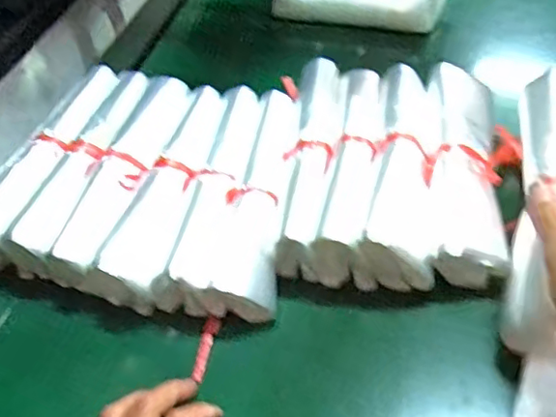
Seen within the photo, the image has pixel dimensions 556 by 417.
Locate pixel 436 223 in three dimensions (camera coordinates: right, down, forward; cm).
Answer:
(11.9, 1.2, 43.5)

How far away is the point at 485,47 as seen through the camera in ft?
2.503

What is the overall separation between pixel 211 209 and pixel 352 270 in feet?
0.395

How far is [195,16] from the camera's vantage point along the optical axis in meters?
0.737

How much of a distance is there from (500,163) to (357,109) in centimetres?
12.9

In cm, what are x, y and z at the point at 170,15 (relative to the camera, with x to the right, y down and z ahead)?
(-12.6, -22.8, 70.8)

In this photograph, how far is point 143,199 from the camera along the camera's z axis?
1.571 ft

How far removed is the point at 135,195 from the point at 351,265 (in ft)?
0.593

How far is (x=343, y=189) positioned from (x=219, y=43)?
383 millimetres

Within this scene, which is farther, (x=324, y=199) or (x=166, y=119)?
(x=166, y=119)

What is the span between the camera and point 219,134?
519mm

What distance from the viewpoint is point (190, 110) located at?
0.535m

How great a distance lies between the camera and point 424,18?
0.635 meters

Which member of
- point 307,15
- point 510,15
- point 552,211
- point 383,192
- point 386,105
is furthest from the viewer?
point 510,15

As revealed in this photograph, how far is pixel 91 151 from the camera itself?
0.518m

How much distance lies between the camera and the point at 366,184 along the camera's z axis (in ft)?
1.466

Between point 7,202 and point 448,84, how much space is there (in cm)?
38.1

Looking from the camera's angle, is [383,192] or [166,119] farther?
[166,119]

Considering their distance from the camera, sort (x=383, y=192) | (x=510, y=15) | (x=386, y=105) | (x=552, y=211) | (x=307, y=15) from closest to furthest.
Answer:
1. (x=552, y=211)
2. (x=383, y=192)
3. (x=386, y=105)
4. (x=307, y=15)
5. (x=510, y=15)

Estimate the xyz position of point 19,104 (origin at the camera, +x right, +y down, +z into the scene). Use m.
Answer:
(-0.227, -0.092, 0.539)

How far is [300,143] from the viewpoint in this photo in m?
0.492

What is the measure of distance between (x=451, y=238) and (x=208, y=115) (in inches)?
9.39

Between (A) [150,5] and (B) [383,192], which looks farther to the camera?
(A) [150,5]
